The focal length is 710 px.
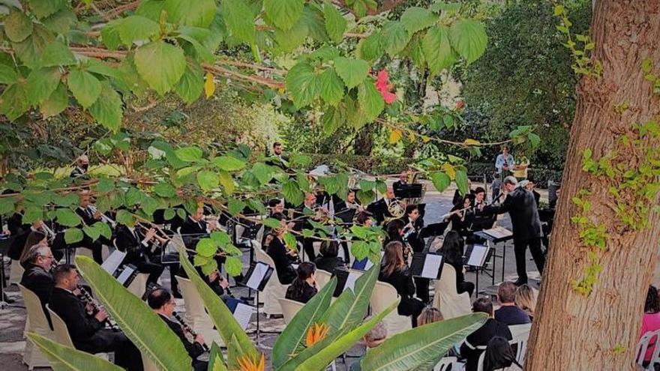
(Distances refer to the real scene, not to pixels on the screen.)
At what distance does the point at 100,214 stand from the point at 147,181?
0.36 m

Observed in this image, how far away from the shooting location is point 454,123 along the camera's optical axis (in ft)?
13.2

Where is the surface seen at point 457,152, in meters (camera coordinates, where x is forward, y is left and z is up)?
(24.66, -4.44, 1.15)

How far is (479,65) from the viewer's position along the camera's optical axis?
1605 cm

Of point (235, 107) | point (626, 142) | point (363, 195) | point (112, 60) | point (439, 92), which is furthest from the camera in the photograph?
point (439, 92)

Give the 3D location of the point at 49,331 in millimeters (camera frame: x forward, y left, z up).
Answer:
(7180, 2832, -1479)

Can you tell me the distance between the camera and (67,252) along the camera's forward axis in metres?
11.7

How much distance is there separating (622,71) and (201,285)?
7.49ft

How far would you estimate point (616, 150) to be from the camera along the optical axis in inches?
127

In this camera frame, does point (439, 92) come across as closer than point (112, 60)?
No

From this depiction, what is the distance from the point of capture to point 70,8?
6.64 feet

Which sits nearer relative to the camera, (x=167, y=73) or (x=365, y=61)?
(x=167, y=73)

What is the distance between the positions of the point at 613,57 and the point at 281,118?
19179mm

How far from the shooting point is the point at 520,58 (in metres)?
15.3

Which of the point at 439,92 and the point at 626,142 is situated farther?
the point at 439,92

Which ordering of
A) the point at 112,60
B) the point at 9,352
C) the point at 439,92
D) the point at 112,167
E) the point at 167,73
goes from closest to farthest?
the point at 167,73 < the point at 112,60 < the point at 112,167 < the point at 9,352 < the point at 439,92

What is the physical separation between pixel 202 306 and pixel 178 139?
254 centimetres

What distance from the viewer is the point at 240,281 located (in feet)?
31.9

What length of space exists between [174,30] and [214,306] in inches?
27.6

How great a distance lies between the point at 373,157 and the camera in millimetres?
26234

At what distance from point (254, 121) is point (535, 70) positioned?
26.7ft

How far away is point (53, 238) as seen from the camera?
32.4 ft

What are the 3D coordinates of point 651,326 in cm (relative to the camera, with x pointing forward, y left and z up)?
(629, -284, -125)
